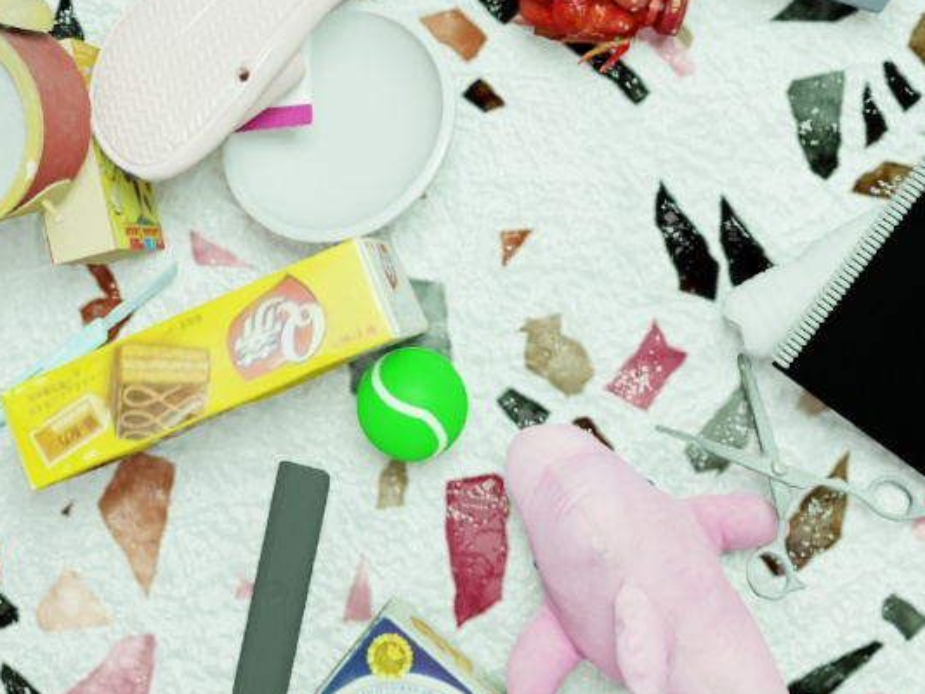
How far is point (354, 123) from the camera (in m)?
0.924
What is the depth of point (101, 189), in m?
0.942
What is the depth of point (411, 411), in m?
0.890
